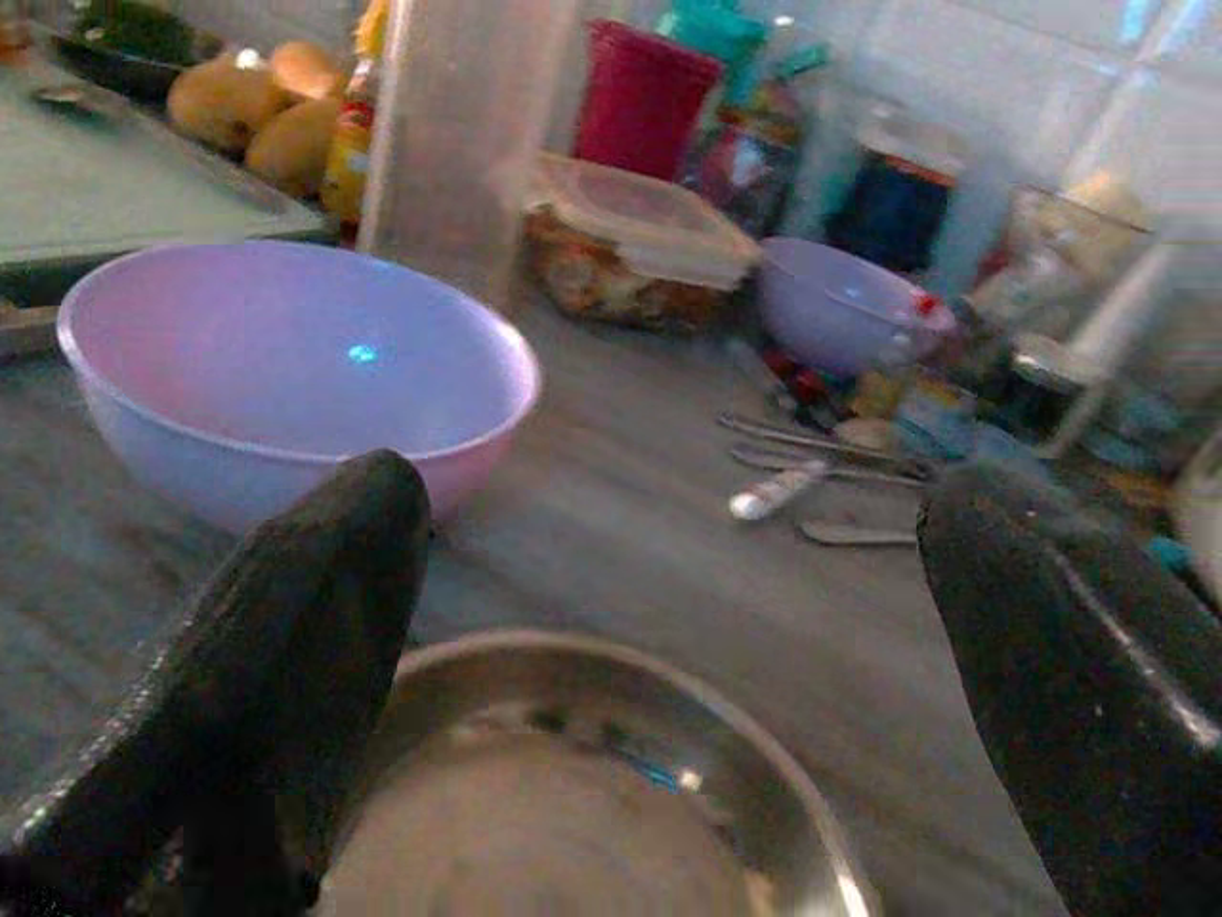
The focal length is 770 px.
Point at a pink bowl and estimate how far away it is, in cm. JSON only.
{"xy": [239, 367], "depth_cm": 28.9}
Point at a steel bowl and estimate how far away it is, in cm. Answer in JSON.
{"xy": [554, 772], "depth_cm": 21.0}
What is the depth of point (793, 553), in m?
0.35
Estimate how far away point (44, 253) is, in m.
0.33
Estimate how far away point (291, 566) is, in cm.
6.8
